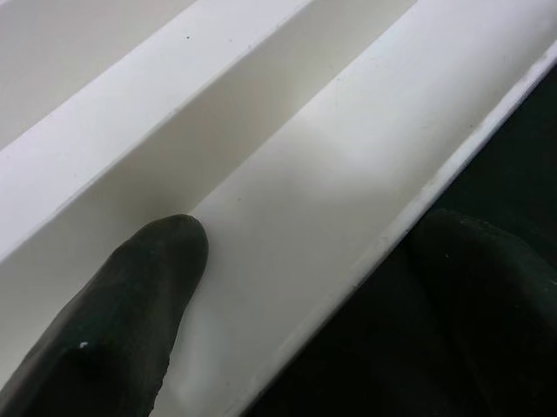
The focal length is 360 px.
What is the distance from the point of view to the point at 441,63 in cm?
12.6

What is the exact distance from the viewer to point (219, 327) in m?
0.098

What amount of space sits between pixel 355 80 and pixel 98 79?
11.2cm

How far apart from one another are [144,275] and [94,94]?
4.69 inches

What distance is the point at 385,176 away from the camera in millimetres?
129

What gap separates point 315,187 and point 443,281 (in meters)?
0.046

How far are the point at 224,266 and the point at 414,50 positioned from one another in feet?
0.340

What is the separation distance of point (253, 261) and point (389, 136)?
0.232 ft

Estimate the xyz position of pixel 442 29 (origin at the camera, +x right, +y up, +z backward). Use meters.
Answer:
(0.061, 0.068, -0.133)

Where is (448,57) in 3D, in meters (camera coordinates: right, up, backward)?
(0.061, 0.054, -0.127)

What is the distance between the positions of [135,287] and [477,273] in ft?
0.217

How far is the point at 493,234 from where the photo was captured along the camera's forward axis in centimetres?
7.4

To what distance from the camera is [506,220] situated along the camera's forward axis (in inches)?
3.44

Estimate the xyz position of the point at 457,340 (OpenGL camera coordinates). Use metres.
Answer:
(0.042, -0.032, -0.083)

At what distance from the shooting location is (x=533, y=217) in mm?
89

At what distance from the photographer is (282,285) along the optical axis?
9.6cm

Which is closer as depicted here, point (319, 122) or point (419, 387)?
point (419, 387)

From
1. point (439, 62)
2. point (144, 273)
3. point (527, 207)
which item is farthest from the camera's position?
point (439, 62)

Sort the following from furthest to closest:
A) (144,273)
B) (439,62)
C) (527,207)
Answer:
1. (439,62)
2. (527,207)
3. (144,273)

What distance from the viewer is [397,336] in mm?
81

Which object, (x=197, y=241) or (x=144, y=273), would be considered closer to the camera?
(x=144, y=273)

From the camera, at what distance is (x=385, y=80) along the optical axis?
12.7cm

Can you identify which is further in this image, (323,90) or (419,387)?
(323,90)
